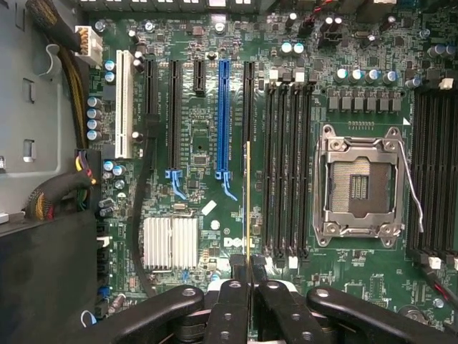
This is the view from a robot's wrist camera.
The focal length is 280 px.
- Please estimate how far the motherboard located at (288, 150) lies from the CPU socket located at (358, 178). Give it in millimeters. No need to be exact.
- Approx. 64 mm
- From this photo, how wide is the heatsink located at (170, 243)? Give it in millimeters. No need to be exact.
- Approx. 44 mm
